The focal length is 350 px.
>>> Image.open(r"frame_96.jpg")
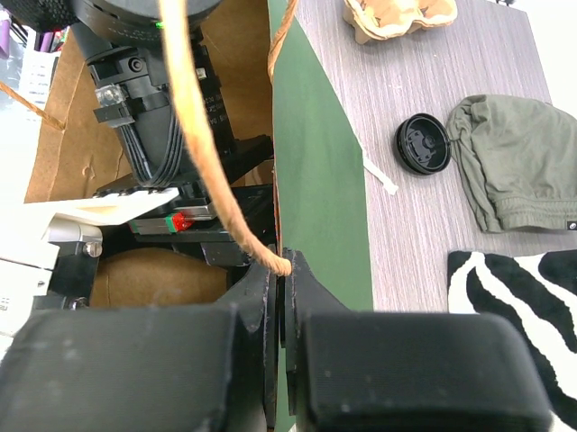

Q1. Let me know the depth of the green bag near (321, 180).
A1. ~22.0 centimetres.

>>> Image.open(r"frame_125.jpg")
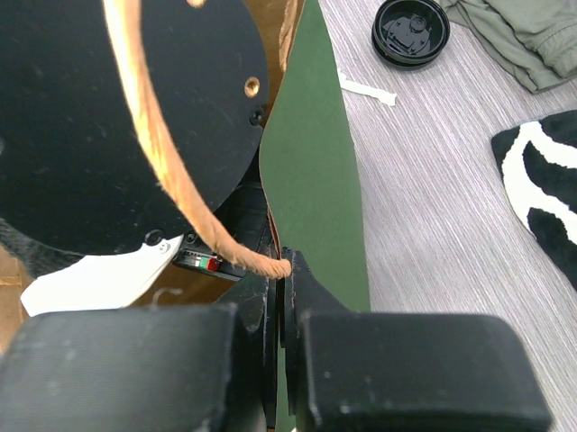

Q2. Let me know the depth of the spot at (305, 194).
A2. ~16.8 centimetres.

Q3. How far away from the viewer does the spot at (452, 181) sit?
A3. ~40.4 centimetres.

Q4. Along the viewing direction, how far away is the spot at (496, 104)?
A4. ~41.9 centimetres.

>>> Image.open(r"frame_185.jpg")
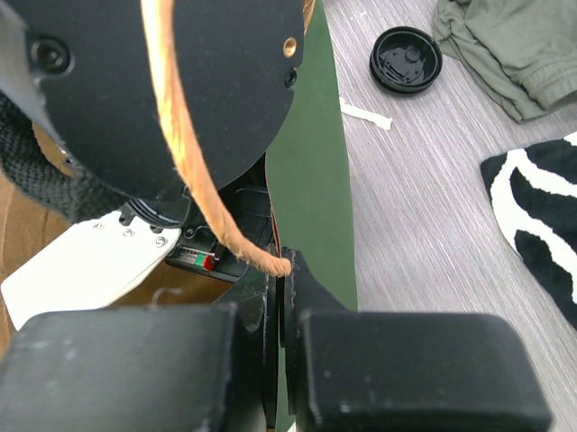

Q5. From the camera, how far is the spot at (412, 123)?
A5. ~45.5 centimetres.

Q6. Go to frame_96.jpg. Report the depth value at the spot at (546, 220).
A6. ~53.9 centimetres.

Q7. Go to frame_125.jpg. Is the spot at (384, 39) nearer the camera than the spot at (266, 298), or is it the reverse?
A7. The spot at (266, 298).

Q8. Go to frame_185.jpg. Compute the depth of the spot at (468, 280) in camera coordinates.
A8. ~39.9 centimetres.

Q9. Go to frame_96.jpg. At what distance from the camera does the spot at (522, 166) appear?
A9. ~57.0 centimetres.

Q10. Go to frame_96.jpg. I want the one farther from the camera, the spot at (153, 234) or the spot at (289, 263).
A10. The spot at (153, 234).

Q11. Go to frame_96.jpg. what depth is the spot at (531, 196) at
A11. ~54.8 centimetres.

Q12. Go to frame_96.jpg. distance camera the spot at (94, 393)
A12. ~3.0 centimetres.

